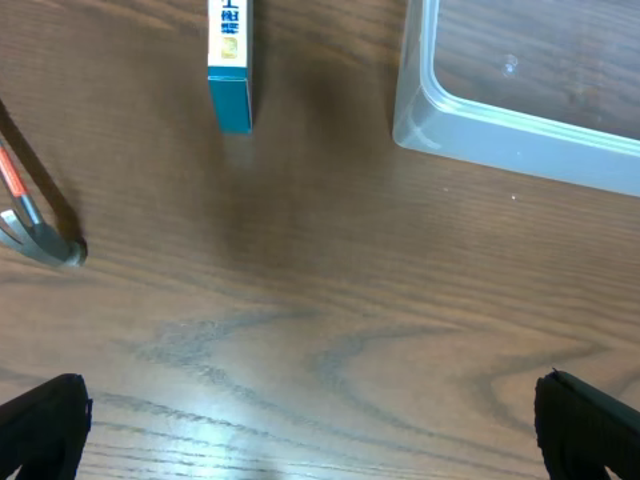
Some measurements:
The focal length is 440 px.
**Question:** Operator question: is the hammer to the gripper's left in this view?
(a) Yes
(b) No
**Answer:** (a)

**Question:** How much more must the gripper move forward for its fingers to be level with the hammer?
(a) 1.3 in
(b) 0.7 in
(c) 5.6 in
(d) 2.7 in
**Answer:** (c)

